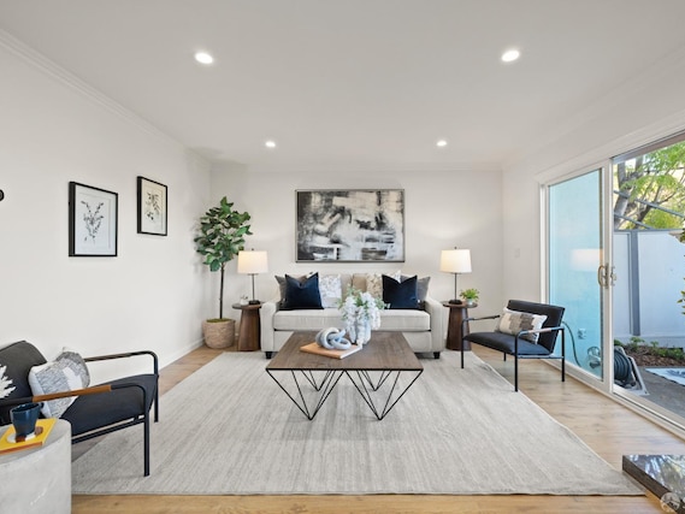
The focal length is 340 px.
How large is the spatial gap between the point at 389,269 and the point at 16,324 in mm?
3966

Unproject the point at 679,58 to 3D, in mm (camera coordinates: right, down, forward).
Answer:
(2282, -1342, 2173)

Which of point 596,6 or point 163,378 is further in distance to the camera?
point 163,378

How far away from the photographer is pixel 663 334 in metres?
3.03

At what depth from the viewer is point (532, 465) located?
1949 mm

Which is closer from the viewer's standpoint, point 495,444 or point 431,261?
point 495,444

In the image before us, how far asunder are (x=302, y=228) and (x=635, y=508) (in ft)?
14.3

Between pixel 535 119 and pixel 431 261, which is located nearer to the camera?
pixel 535 119

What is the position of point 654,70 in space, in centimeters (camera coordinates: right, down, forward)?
(226, -135, 234)

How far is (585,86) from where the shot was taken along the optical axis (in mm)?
2628

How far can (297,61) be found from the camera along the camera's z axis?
7.84 ft

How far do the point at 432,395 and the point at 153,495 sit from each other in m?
2.13

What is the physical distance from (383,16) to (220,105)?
1816 millimetres

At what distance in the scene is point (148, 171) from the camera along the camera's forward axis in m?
3.69

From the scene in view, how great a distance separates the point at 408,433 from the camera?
7.58 feet

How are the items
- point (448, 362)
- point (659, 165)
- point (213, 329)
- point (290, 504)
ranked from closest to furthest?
1. point (290, 504)
2. point (659, 165)
3. point (448, 362)
4. point (213, 329)

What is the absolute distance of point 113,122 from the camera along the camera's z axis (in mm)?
3144

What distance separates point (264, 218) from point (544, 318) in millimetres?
3891

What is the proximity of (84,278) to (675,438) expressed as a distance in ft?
14.8

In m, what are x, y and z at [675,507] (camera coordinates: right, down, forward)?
(1.61, 1.21, 1.55)

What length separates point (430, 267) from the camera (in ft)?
16.5

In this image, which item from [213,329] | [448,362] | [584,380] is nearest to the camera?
[584,380]

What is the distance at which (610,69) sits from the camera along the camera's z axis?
238cm
